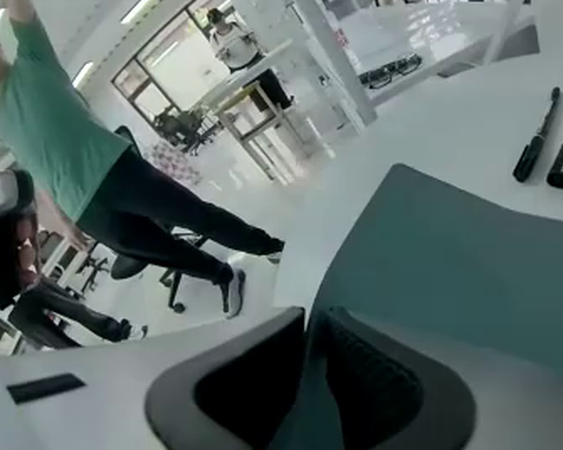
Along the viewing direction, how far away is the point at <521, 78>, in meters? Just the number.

0.187

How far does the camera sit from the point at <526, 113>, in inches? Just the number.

6.5

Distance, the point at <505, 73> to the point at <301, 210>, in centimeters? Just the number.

32.7

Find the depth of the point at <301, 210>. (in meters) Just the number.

0.314

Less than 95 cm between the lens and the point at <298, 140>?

Nope

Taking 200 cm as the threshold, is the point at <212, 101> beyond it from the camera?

Nope

